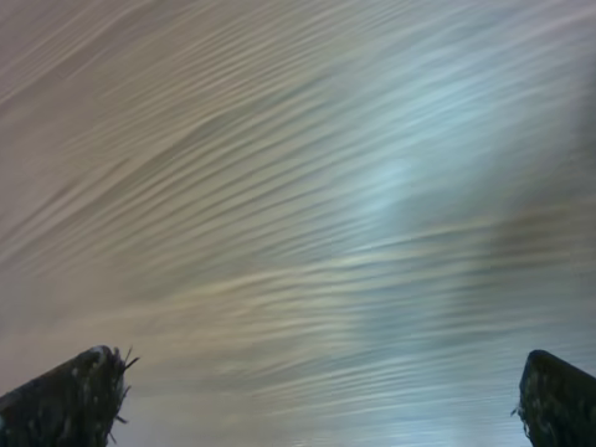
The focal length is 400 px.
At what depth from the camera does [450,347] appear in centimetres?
25.8

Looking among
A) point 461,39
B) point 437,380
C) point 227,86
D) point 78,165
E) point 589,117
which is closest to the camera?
point 589,117

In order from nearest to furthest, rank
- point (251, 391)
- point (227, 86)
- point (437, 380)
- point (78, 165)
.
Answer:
1. point (437, 380)
2. point (227, 86)
3. point (251, 391)
4. point (78, 165)

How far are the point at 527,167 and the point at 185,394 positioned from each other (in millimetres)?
326

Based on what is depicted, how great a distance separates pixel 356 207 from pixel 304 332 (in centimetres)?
10.3

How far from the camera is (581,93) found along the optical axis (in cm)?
20.7

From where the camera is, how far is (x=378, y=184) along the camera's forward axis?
262 mm

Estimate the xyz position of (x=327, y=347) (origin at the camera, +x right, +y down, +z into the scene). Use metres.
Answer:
(0.022, 0.091, 0.296)

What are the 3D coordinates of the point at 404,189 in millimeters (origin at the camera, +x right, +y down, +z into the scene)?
(69, -22, 255)

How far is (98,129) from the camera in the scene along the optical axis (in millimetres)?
353

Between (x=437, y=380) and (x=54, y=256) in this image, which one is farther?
(x=54, y=256)

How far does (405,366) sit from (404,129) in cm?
16.0

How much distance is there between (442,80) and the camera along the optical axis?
0.235m

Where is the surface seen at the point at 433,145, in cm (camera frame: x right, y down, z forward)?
(8.4, -4.8, 24.3)

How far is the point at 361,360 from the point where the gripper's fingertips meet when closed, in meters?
0.206

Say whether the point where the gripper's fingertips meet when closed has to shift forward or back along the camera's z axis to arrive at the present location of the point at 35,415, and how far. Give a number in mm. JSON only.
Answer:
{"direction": "back", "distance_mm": 23}

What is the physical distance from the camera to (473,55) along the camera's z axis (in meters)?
0.226

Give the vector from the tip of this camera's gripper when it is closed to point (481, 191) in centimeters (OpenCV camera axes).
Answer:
(10.4, -5.4, 14.1)

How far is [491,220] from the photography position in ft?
0.774

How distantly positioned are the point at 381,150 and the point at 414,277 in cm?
8.6

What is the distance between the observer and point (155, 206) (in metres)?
0.341

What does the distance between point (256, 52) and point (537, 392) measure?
26.5 centimetres

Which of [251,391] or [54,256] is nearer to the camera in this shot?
[251,391]

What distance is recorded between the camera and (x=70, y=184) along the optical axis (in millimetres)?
378

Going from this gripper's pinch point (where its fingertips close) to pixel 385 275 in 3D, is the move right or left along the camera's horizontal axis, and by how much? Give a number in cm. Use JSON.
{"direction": "right", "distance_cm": 5.3}

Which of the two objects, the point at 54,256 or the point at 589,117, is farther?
the point at 54,256

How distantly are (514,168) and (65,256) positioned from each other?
0.391 meters
